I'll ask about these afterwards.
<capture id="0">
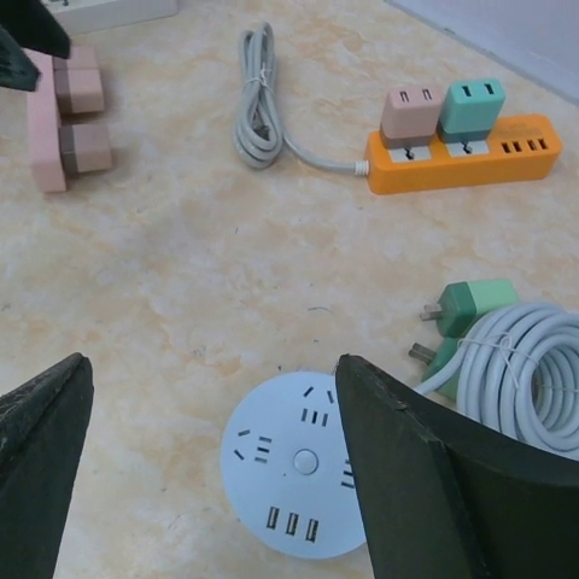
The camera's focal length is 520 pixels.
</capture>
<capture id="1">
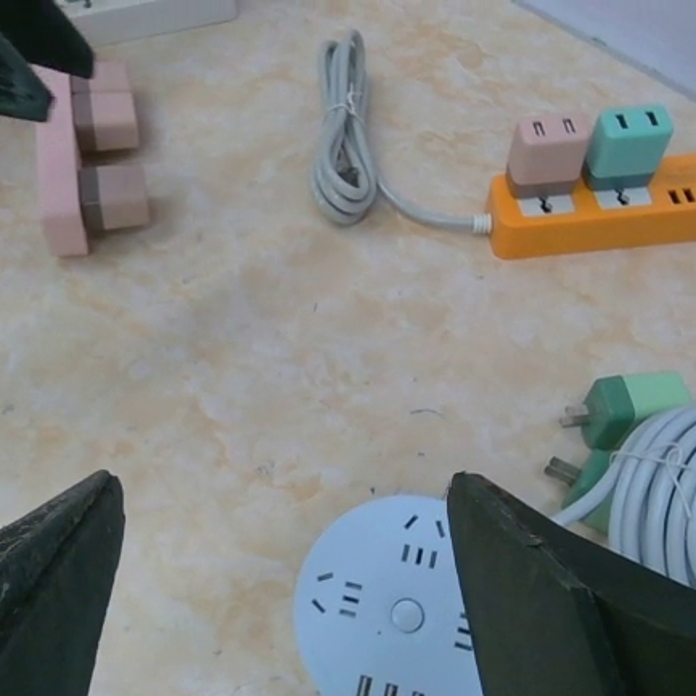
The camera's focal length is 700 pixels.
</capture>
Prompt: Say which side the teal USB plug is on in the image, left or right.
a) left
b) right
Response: b) right

